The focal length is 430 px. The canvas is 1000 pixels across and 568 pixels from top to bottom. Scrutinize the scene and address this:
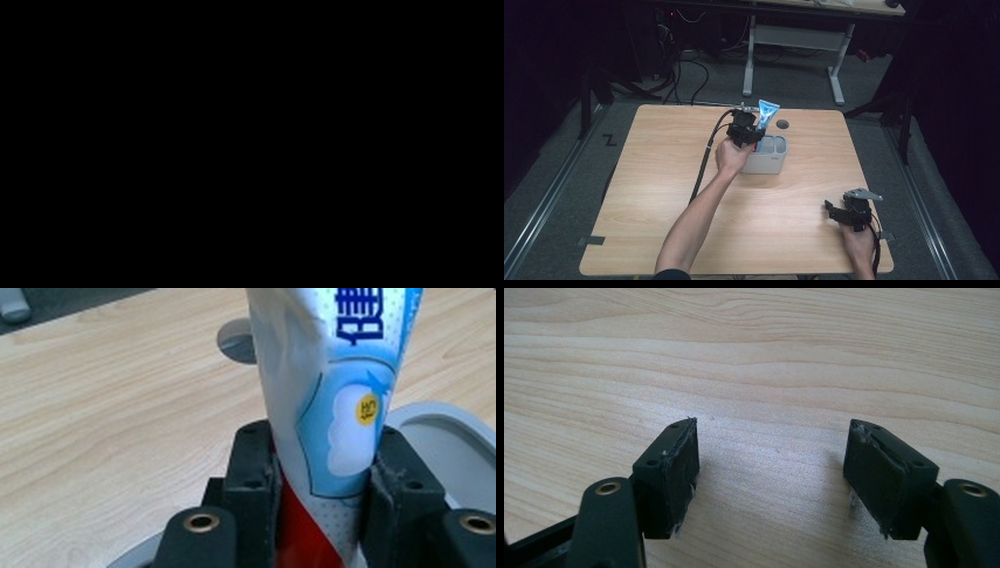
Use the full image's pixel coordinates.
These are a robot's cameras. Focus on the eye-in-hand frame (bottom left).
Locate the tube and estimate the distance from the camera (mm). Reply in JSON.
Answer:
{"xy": [329, 391], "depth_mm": 75}

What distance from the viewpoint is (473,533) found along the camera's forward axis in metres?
0.07

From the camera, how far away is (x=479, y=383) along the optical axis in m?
0.32

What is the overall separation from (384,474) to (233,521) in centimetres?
3.1

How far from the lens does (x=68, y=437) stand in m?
0.27

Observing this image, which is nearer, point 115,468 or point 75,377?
point 115,468

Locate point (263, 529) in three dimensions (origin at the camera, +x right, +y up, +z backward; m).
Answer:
(0.003, -0.019, -0.078)

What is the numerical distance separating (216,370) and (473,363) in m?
0.20

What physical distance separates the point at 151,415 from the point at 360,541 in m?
0.21

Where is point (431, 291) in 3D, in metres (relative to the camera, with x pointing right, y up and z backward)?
(0.167, 0.124, -0.380)

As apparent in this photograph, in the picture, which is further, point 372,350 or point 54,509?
point 54,509

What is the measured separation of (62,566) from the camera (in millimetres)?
220

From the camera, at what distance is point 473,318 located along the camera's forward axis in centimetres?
36.4

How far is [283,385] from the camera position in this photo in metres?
0.08

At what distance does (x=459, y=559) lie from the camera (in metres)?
0.06

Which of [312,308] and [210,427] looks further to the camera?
[210,427]

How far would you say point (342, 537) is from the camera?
86 millimetres

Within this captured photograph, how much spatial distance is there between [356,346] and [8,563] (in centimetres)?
21.8
